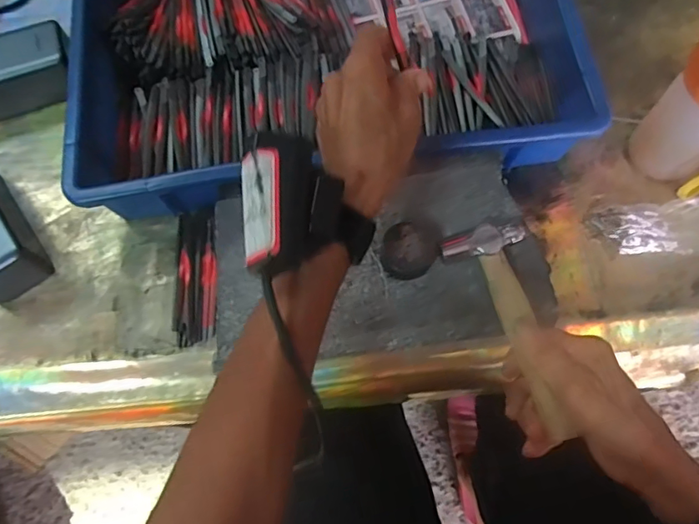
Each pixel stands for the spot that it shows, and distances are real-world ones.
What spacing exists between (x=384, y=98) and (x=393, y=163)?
0.038 metres

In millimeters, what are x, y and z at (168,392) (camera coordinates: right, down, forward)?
(-148, 106, 424)

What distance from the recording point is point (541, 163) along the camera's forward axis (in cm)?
46.9

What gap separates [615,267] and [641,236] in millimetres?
35

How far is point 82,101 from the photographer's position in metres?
0.423

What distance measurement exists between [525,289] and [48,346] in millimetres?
384

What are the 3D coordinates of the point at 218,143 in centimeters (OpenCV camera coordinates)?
(-11.5, -10.3, 45.4)

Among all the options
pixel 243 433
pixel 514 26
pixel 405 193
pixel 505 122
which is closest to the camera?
pixel 243 433

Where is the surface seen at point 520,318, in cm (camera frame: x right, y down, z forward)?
(11.6, 3.8, 35.2)

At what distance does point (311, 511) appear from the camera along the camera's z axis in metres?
0.434

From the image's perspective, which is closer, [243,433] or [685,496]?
[243,433]

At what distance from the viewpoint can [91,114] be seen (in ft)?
1.412

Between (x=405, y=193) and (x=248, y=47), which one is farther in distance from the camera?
(x=248, y=47)

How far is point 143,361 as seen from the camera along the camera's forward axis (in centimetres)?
42.5

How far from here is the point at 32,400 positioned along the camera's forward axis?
1.403ft

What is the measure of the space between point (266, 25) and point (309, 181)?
298mm

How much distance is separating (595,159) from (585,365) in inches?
8.98

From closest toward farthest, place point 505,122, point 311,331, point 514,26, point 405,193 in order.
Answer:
point 311,331 → point 405,193 → point 505,122 → point 514,26

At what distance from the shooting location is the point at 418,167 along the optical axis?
413mm

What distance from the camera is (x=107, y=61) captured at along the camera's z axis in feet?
1.538

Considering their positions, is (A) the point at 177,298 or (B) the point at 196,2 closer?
(A) the point at 177,298

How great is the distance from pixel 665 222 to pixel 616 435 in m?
0.239

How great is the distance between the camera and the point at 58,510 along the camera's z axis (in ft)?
2.864
